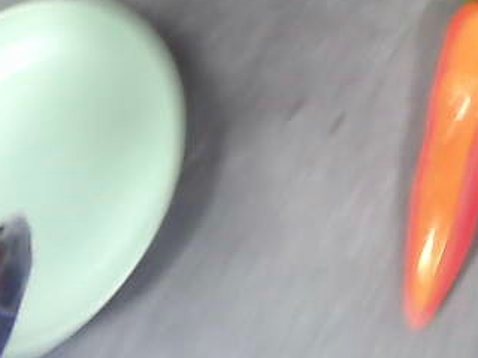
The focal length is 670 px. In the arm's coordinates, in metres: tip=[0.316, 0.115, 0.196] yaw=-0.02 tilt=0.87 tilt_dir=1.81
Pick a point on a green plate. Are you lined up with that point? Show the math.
Green plate: pixel (48, 117)
Going straight down, the gripper lands at: (383, 350)
Error right in the picture ≈ -0.187 m
Error up in the picture ≈ 0.134 m
Picture right, in the arm's axes = (cos(yaw), sin(yaw)) = (cos(-0.02), sin(-0.02)) = (1.000, -0.020)
Picture up, in the arm's axes = (-sin(yaw), cos(yaw)) = (0.020, 1.000)
Move = error right * picture right + error up * picture up = -0.187 * (1.000, -0.020) + 0.134 * (0.020, 1.000) = (-0.184, 0.138) m
New position = tip + move = (0.316, 0.115) + (-0.184, 0.138) = (0.132, 0.253) m
Distance to move = sqrt((-0.184)^2 + 0.138^2) = 0.230 m
Lined up (within 0.02 m)? 0.230 >= 0.02, so no
